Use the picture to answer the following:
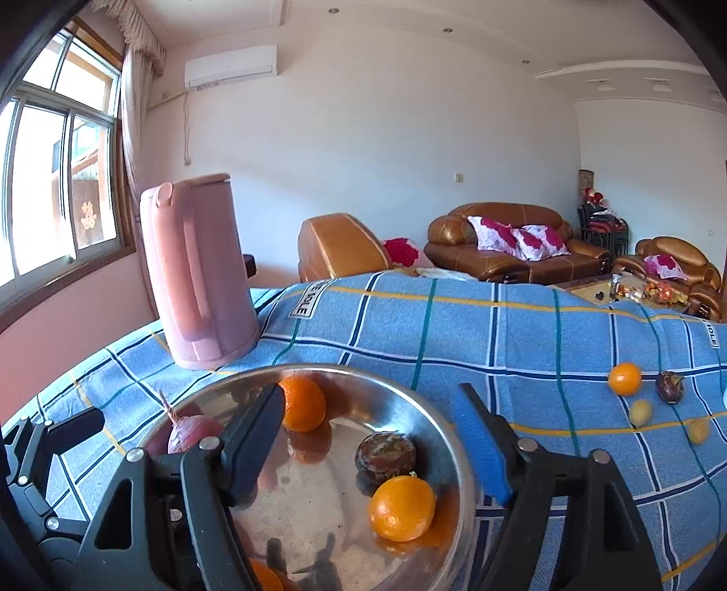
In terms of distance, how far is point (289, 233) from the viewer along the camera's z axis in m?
2.224

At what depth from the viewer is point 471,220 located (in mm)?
2276

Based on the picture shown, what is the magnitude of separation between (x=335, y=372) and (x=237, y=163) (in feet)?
7.569

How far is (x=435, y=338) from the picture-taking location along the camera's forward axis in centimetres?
29.7

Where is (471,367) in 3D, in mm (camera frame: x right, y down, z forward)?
(107, 55, 268)

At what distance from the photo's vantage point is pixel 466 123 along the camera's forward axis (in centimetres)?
227.7

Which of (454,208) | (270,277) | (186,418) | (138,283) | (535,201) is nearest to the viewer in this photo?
(186,418)

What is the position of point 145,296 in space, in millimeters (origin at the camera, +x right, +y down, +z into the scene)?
(-1652, -127, 1598)

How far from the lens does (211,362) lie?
0.980 ft

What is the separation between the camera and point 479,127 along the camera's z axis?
232.4cm

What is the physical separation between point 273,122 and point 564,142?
3794 millimetres

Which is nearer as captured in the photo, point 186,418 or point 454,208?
point 186,418

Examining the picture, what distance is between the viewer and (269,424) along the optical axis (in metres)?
0.088

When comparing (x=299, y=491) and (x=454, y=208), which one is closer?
(x=299, y=491)

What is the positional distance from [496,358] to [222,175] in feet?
1.190

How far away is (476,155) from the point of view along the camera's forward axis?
2.428 m

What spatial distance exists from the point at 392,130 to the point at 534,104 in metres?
2.220

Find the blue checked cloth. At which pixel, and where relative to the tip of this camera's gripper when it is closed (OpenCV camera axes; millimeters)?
[454, 327], offset (95, -21, 166)
